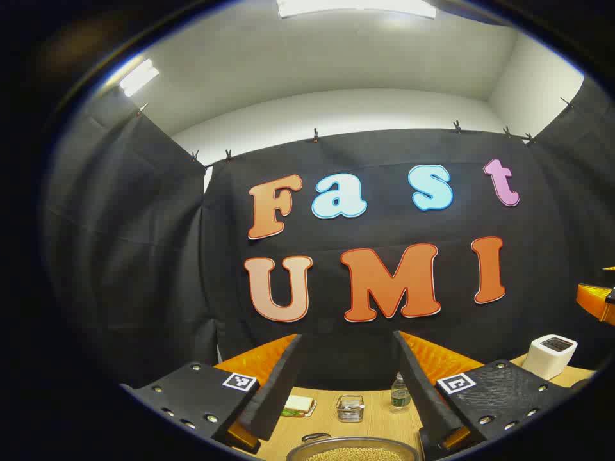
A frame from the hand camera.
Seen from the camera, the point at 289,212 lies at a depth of 26.8 in.
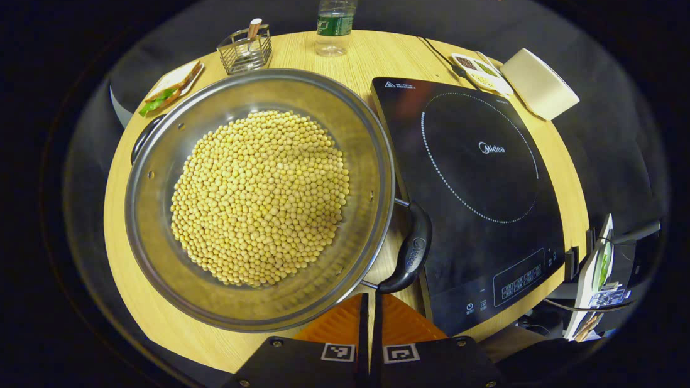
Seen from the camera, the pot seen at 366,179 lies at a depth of 7.0 in.
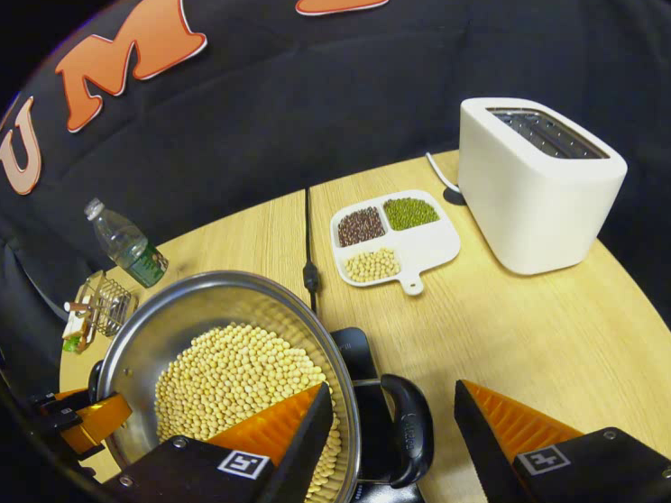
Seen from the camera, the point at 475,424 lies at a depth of 3.7 in.
